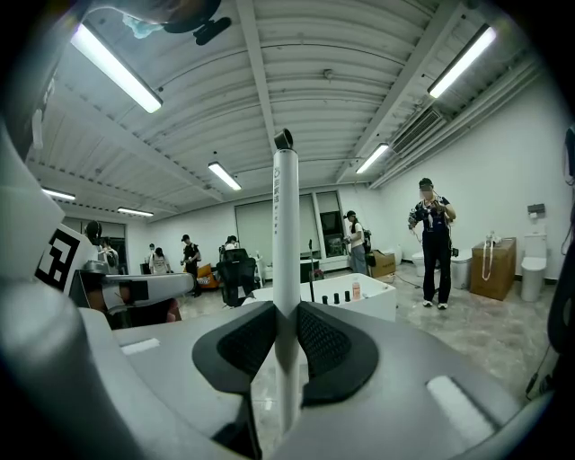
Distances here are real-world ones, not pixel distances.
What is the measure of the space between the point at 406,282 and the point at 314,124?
10.717 ft

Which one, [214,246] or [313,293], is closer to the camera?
[313,293]

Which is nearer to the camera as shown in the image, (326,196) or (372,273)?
(372,273)

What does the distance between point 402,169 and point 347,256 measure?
9.489 ft

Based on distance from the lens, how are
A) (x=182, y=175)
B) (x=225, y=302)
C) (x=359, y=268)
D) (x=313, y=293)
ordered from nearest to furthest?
1. (x=313, y=293)
2. (x=225, y=302)
3. (x=182, y=175)
4. (x=359, y=268)

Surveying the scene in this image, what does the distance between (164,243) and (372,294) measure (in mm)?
5956

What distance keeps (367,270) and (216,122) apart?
3.79 metres

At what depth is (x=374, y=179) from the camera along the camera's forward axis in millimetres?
3732

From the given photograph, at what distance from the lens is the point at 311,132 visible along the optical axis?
1962 millimetres

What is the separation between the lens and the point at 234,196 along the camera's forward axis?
12.629ft

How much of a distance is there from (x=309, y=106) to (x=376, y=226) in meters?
3.82

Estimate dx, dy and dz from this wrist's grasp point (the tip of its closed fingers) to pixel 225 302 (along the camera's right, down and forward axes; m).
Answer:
(-0.832, 0.913, 1.507)

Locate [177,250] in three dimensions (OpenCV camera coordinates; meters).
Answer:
(-3.810, 0.668, 3.887)

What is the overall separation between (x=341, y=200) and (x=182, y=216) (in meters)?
5.34

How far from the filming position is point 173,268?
3.82 m

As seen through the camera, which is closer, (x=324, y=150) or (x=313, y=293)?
(x=313, y=293)

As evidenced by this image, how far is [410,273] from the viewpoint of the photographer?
2336 mm

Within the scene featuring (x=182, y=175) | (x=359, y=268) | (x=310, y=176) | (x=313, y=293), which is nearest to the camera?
(x=313, y=293)

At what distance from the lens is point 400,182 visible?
296.4cm

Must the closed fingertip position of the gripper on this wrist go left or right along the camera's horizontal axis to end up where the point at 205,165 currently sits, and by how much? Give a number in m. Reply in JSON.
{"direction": "left", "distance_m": 1.615}

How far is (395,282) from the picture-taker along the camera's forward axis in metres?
2.17

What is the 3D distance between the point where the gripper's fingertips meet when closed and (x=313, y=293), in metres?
1.03

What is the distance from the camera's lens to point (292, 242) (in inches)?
3.92

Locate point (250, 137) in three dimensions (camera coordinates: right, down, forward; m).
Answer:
(-0.602, -1.491, 1.861)

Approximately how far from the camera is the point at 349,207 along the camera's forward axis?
12.992 ft

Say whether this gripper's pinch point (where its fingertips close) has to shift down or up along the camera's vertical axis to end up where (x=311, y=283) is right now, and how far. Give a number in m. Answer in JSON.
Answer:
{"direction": "down", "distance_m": 0.366}

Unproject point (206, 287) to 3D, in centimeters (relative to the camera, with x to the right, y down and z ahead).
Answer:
(-237.5, 165.8, 341.6)
